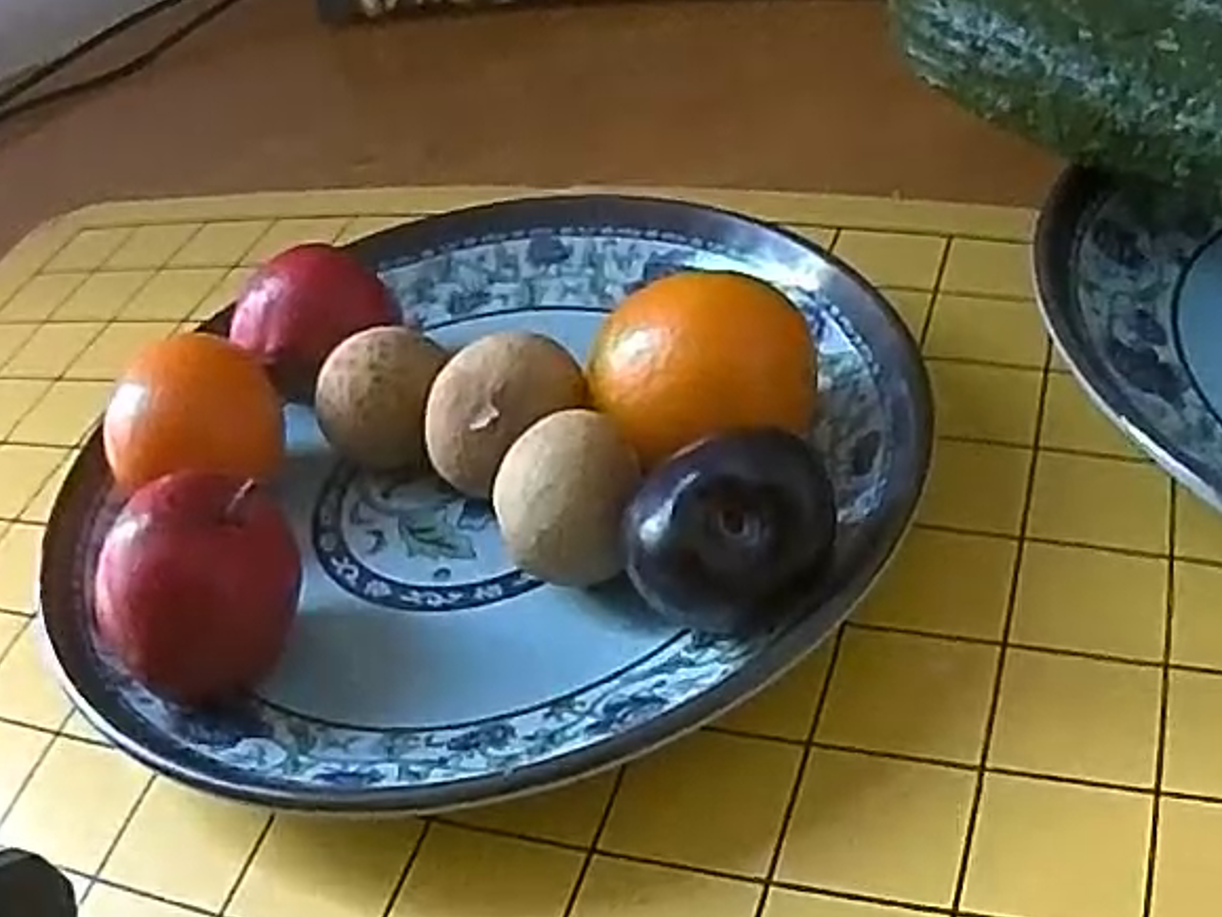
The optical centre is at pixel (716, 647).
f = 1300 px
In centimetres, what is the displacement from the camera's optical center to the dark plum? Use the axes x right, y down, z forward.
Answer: 0.2, -1.6, 16.5
